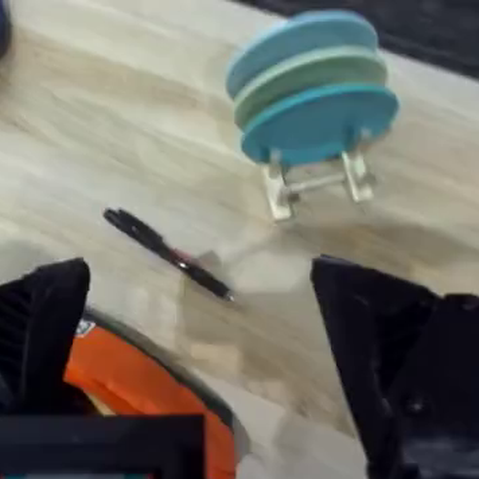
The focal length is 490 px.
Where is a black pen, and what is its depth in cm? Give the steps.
Location: (124, 221)
Edges: (107, 209), (232, 294)
Span in pixels = sqrt((232 - 107)^2 + (294 - 209)^2) = 151 px
Real span: about 13.1 cm
Distance from the camera = focal length * real span / span in pixels = 490 * 13.1 / 151 = 42.5 cm
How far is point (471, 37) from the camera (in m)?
1.29
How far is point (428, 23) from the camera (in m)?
1.31
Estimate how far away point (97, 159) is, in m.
0.45
